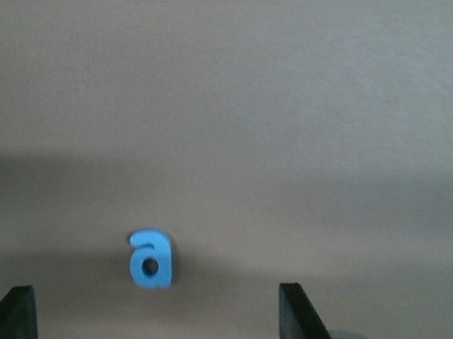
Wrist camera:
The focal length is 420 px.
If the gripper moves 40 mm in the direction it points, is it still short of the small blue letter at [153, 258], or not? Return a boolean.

true

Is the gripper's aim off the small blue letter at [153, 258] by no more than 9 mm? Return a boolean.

false

